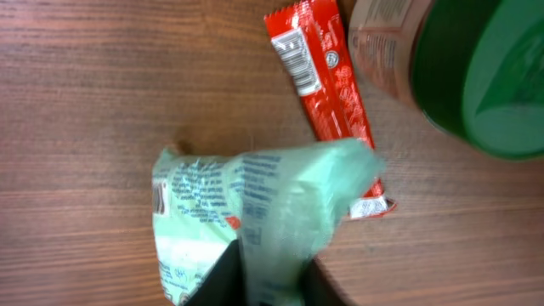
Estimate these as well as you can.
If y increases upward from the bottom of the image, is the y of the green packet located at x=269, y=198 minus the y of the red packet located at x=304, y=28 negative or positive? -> Negative.
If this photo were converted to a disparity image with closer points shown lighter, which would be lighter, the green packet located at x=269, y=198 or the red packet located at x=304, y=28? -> The green packet.
